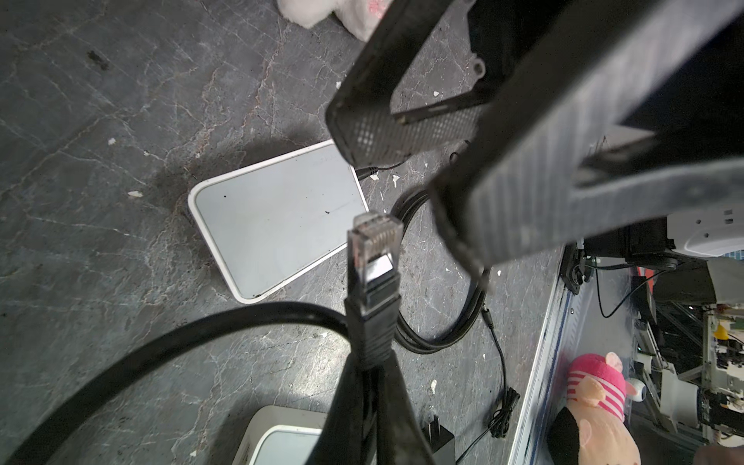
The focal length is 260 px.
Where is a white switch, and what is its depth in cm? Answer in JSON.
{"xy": [278, 217], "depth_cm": 16.0}
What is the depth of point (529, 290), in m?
0.39
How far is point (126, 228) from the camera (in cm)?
13.6
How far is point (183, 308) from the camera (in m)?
0.15
